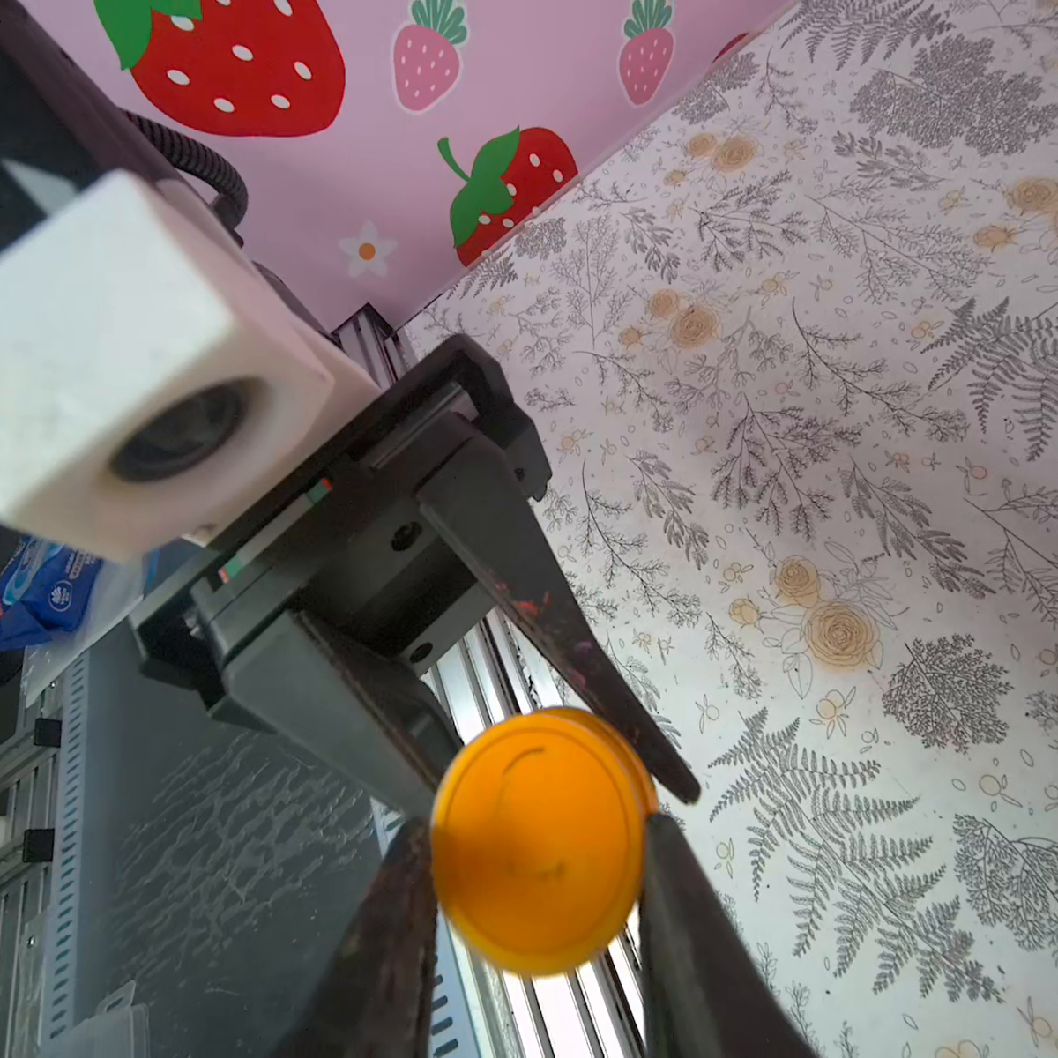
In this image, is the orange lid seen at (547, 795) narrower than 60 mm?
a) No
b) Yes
b
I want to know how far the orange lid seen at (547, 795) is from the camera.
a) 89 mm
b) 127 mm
a
